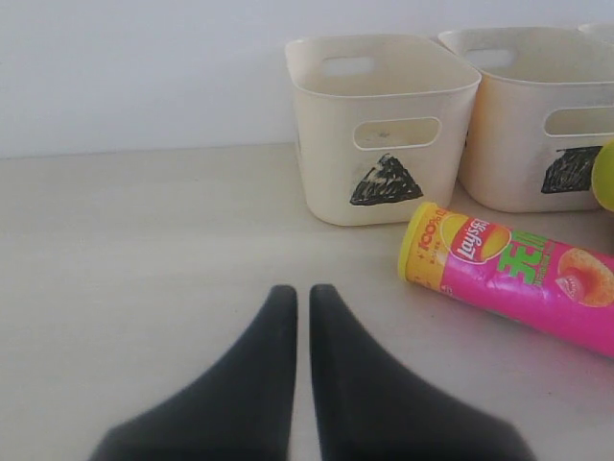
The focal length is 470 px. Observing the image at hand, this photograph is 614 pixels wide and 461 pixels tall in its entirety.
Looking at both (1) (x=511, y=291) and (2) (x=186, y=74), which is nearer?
(1) (x=511, y=291)

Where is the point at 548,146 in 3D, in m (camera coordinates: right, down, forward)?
(0.226, -0.058, 0.444)

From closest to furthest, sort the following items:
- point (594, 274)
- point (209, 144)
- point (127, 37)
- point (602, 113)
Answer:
1. point (594, 274)
2. point (602, 113)
3. point (127, 37)
4. point (209, 144)

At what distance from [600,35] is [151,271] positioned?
609mm

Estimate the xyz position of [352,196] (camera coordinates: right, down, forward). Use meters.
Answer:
(0.047, -0.013, 0.468)

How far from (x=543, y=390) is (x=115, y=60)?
589mm

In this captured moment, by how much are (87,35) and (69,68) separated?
5.2cm

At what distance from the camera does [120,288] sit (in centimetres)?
42.0

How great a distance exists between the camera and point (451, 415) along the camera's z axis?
6.0 cm

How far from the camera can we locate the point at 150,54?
2.010 ft

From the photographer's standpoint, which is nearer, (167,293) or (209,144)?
(167,293)

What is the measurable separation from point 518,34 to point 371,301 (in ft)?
1.43

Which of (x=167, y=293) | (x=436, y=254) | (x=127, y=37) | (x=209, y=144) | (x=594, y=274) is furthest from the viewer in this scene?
(x=209, y=144)

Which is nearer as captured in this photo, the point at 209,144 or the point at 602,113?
the point at 602,113

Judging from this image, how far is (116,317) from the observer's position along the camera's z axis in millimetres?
389

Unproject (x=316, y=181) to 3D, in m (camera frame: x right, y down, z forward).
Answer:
(0.011, -0.027, 0.474)

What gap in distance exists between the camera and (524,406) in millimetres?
310

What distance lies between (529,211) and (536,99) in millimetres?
133

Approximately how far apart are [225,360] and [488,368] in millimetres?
307

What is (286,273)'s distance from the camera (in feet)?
1.41

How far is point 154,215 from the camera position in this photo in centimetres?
52.5

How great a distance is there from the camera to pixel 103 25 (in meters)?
0.59

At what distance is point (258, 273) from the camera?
1.419 ft
